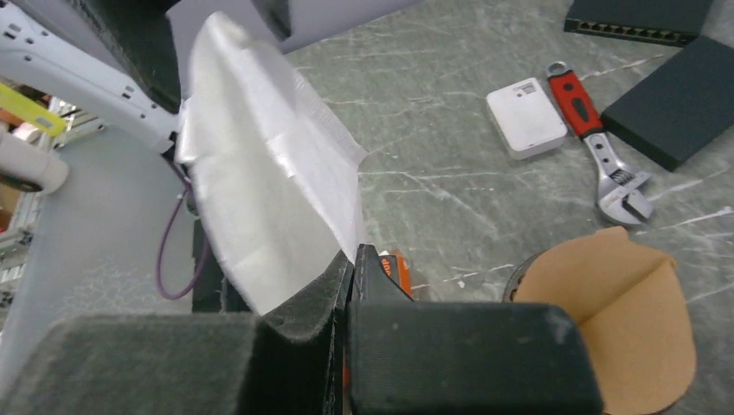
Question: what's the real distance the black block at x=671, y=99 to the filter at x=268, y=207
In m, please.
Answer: 0.499 m

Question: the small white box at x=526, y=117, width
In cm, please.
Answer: 7.4 cm

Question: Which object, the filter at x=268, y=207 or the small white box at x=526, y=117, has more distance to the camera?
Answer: the small white box

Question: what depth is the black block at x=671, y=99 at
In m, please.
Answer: 0.432 m

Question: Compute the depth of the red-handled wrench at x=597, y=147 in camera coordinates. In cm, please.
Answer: 45.1 cm

